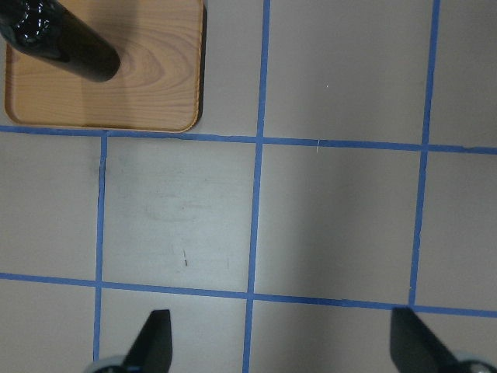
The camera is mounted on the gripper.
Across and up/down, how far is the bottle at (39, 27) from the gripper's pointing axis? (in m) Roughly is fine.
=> 0.24 m to the left, 0.21 m up
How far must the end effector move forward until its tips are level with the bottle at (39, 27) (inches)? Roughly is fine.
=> about 10 in
